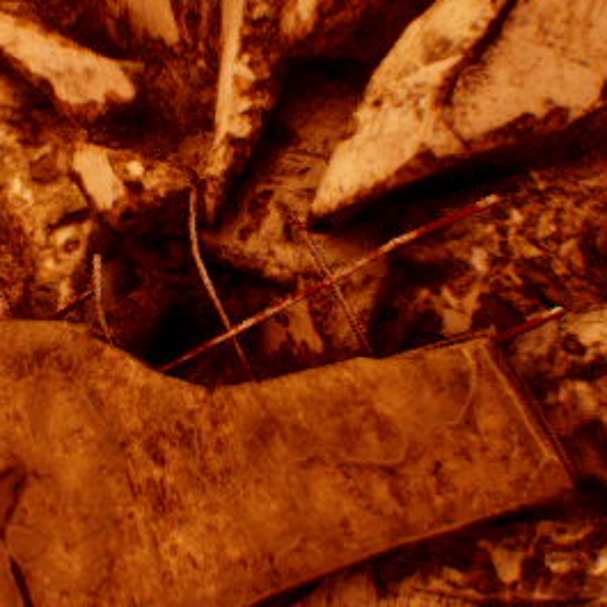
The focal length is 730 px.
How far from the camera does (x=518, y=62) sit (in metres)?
3.26

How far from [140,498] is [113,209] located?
146 centimetres

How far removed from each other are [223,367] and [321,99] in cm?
164

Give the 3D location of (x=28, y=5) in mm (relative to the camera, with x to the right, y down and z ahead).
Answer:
(-2158, -2326, 5386)

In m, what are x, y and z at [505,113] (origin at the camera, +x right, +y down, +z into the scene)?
(0.83, -0.83, 3.36)

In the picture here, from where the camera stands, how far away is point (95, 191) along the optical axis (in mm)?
3902

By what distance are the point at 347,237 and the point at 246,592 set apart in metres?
1.79

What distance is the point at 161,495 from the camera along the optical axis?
3.28 metres

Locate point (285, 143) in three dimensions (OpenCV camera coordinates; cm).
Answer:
(-14, -91, 414)

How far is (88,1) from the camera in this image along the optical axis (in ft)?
17.4

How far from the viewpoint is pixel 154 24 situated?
15.4 ft

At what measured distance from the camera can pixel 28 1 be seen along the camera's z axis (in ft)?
17.7

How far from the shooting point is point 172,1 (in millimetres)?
4374

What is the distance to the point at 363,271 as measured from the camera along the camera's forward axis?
372 cm

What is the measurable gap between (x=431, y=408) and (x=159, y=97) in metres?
3.12

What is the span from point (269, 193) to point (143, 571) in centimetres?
204

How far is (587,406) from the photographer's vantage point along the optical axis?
352cm
